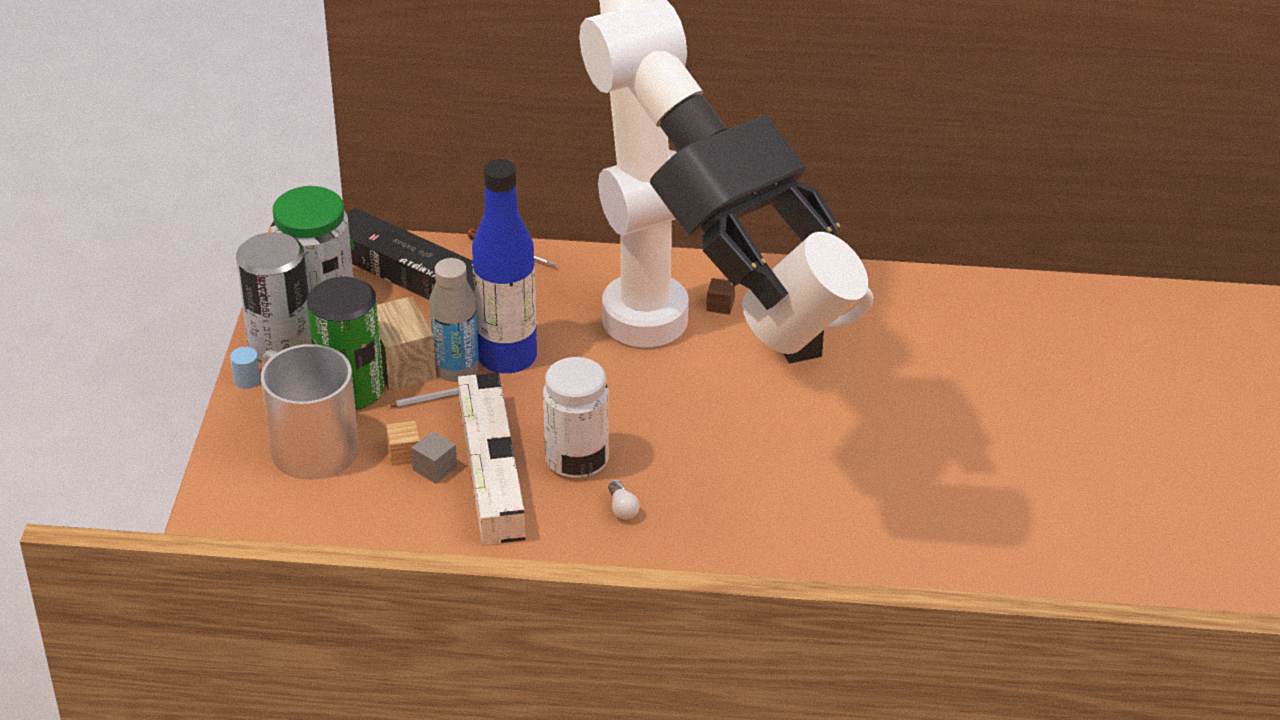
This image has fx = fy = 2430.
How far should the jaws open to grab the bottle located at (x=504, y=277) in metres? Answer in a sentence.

In reality, the bottle located at (x=504, y=277) is 0.06 m wide.

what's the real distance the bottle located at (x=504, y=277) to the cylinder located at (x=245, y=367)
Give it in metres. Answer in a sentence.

In the real scene, the bottle located at (x=504, y=277) and the cylinder located at (x=245, y=367) are separated by 0.27 m, point to point.

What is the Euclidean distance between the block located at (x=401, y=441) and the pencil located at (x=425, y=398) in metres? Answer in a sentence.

The vector from the block located at (x=401, y=441) to the pencil located at (x=425, y=398) has a length of 0.09 m.

